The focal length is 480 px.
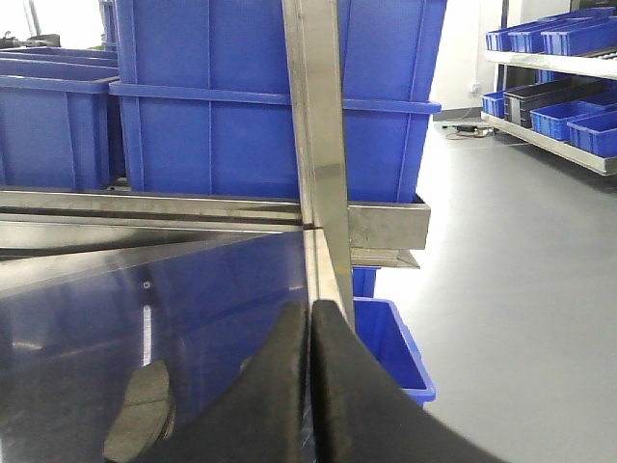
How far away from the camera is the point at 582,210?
9.004 feet

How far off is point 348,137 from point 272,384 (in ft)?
2.119

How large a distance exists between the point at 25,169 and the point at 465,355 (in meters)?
1.426

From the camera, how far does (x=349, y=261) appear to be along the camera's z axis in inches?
26.23

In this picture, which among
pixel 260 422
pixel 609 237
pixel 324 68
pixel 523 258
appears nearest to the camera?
pixel 260 422

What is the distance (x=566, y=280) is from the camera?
204.0 cm

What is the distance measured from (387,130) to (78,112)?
0.439 m

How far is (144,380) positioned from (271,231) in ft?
1.102

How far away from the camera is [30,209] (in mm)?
666

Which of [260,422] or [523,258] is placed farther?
[523,258]

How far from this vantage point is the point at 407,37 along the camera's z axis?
2.174ft

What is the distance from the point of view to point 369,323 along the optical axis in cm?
127.2

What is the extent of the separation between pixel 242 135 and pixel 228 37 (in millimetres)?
134

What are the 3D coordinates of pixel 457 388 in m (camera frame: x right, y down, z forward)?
(0.460, 0.527, 1.484)

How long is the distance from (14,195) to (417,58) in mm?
587

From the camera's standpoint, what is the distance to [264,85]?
26.57 inches

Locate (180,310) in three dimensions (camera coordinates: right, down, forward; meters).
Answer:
(-0.126, 0.091, 0.472)

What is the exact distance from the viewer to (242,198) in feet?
2.273

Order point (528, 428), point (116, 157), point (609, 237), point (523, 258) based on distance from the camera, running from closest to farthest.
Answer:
1. point (116, 157)
2. point (528, 428)
3. point (523, 258)
4. point (609, 237)

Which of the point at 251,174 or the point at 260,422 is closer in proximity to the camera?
the point at 260,422

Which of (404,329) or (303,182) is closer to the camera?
(303,182)

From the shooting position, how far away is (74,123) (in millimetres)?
678

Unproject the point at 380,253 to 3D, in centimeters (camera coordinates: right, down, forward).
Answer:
(11.4, 5.6, 75.2)
